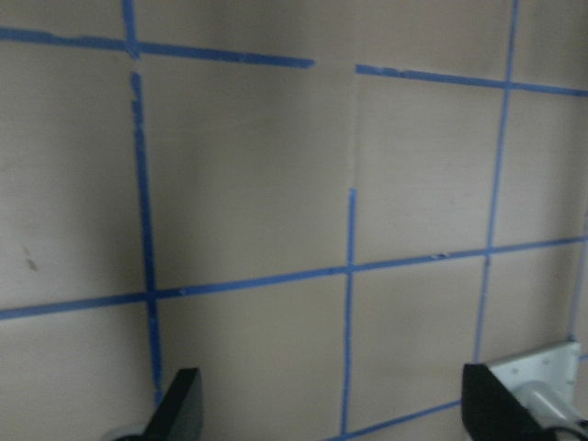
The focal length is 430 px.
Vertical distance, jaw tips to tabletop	315 mm
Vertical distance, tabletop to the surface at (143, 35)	0 mm
